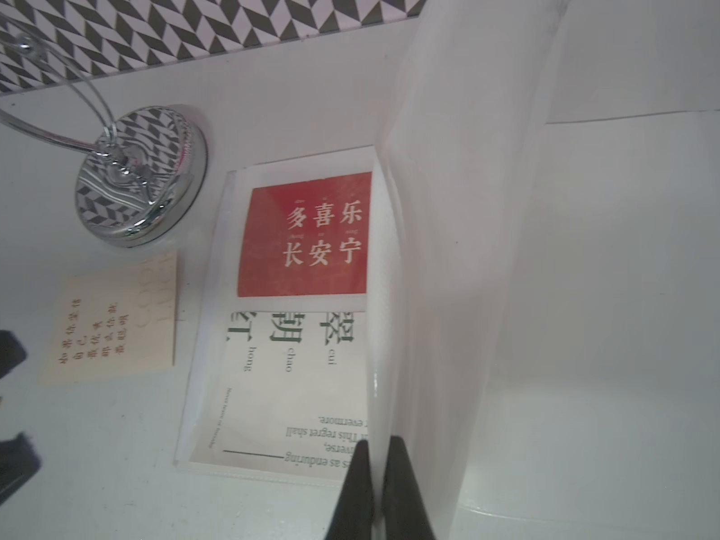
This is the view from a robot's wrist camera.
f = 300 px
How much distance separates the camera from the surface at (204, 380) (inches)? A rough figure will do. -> It's 10 inches away.
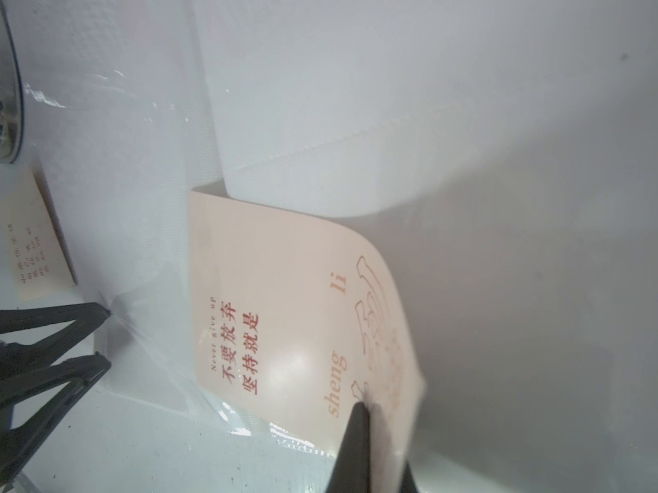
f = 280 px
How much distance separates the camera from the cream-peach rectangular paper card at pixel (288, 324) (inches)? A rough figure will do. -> It's 5 inches away.
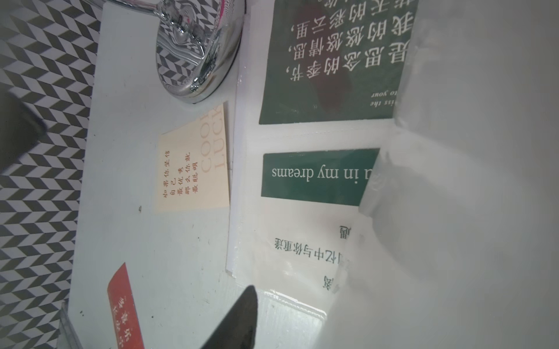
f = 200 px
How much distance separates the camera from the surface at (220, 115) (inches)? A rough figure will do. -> It's 9 inches away.
